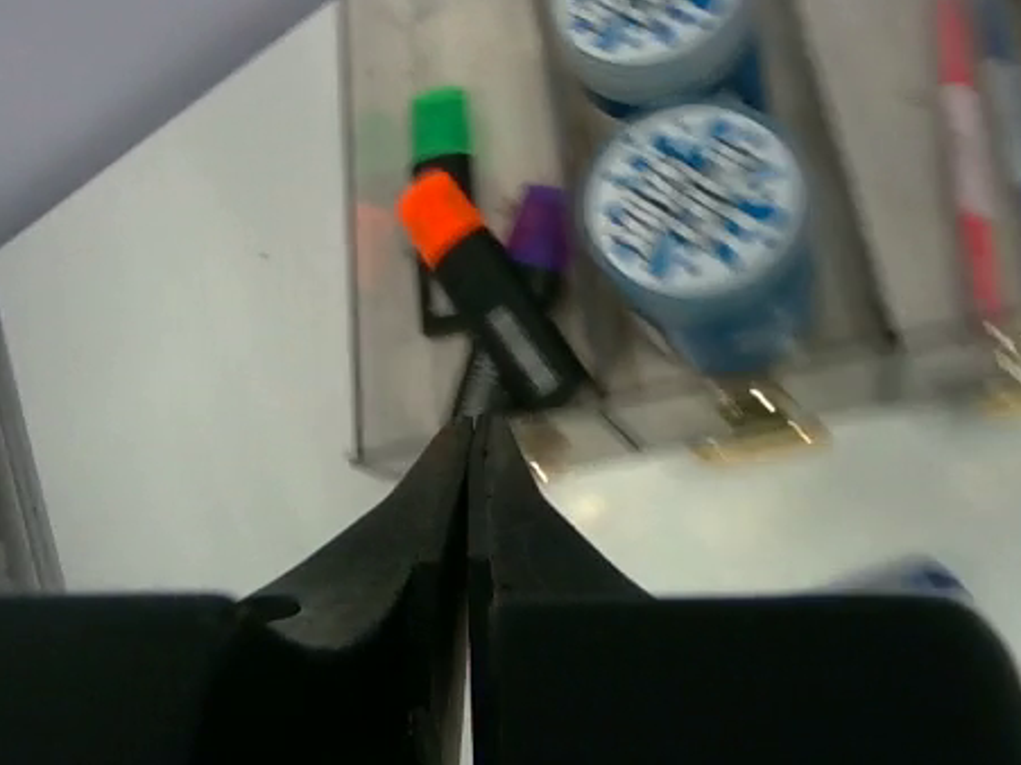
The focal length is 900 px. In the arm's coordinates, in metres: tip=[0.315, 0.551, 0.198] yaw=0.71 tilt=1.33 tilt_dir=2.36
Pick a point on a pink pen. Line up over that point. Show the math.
Pink pen: at (967, 134)
Spot straight below the gripper: (651, 583)
Offset right in the image ≈ 0.120 m
Offset up in the image ≈ 0.132 m
Image right, in the arm's axes = (cos(yaw), sin(yaw)) = (cos(0.71), sin(0.71)) = (0.758, 0.652)
Image up, in the arm's axes = (-sin(yaw), cos(yaw)) = (-0.652, 0.758)
Move = offset right * image right + offset up * image up = 0.120 * (0.758, 0.652) + 0.132 * (-0.652, 0.758) = (0.005, 0.178) m
Goal = tip + move = (0.315, 0.551) + (0.005, 0.178) = (0.320, 0.729) m
Distance to move = sqrt(0.005^2 + 0.178^2) = 0.178 m
Lined up before moving (within 0.02 m)? 0.178 >= 0.02, so no
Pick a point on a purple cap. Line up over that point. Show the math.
Purple cap: at (539, 227)
Spot straight below the gripper: (651, 583)
Offset right in the image ≈ -0.025 m
Offset up in the image ≈ 0.122 m
Image right, in the arm's axes = (cos(yaw), sin(yaw)) = (cos(0.71), sin(0.71)) = (0.758, 0.652)
Image up, in the arm's axes = (-sin(yaw), cos(yaw)) = (-0.652, 0.758)
Move = offset right * image right + offset up * image up = -0.025 * (0.758, 0.652) + 0.122 * (-0.652, 0.758) = (-0.098, 0.076) m
Goal = tip + move = (0.315, 0.551) + (-0.098, 0.076) = (0.217, 0.627) m
Distance to move = sqrt((-0.098)^2 + 0.076^2) = 0.124 m
Lined up before moving (within 0.02 m)? 0.124 >= 0.02, so no
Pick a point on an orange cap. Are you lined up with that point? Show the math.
Orange cap: at (440, 216)
Spot straight below the gripper: (651, 583)
Offset right in the image ≈ -0.058 m
Offset up in the image ≈ 0.126 m
Image right, in the arm's axes = (cos(yaw), sin(yaw)) = (cos(0.71), sin(0.71)) = (0.758, 0.652)
Image up, in the arm's axes = (-sin(yaw), cos(yaw)) = (-0.652, 0.758)
Move = offset right * image right + offset up * image up = -0.058 * (0.758, 0.652) + 0.126 * (-0.652, 0.758) = (-0.126, 0.058) m
Goal = tip + move = (0.315, 0.551) + (-0.126, 0.058) = (0.189, 0.609) m
Distance to move = sqrt((-0.126)^2 + 0.058^2) = 0.139 m
Lined up (within 0.02 m)? 0.139 >= 0.02, so no
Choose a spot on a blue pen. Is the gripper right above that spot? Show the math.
Blue pen: at (1008, 80)
Spot straight below the gripper: (651, 583)
Offset right in the image ≈ 0.137 m
Offset up in the image ≈ 0.151 m
Image right, in the arm's axes = (cos(yaw), sin(yaw)) = (cos(0.71), sin(0.71)) = (0.758, 0.652)
Image up, in the arm's axes = (-sin(yaw), cos(yaw)) = (-0.652, 0.758)
Move = offset right * image right + offset up * image up = 0.137 * (0.758, 0.652) + 0.151 * (-0.652, 0.758) = (0.005, 0.204) m
Goal = tip + move = (0.315, 0.551) + (0.005, 0.204) = (0.320, 0.755) m
Distance to move = sqrt(0.005^2 + 0.204^2) = 0.204 m
Lined up (within 0.02 m)? 0.204 >= 0.02, so no
